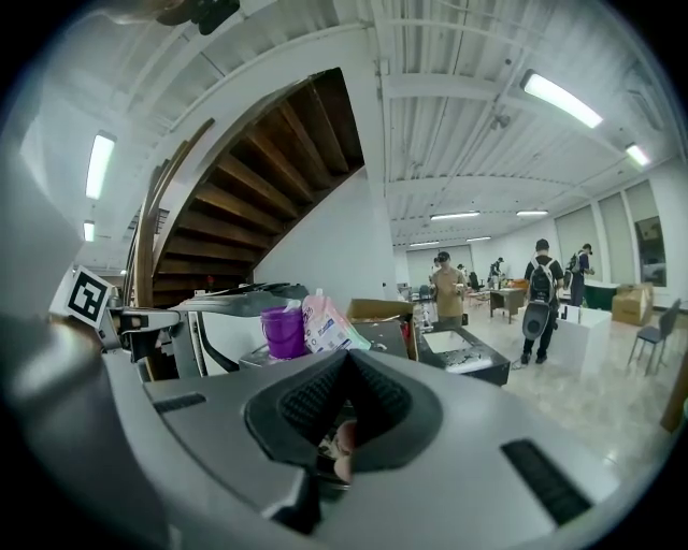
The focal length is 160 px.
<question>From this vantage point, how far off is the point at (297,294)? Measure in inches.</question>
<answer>59.9</answer>
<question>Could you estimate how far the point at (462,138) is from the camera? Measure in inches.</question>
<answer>53.3</answer>
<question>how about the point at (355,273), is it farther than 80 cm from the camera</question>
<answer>Yep</answer>
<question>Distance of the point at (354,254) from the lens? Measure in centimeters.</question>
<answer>192.2</answer>
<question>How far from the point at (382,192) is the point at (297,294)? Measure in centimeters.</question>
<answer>188.4</answer>
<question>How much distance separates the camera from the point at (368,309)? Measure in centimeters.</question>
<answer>131.4</answer>
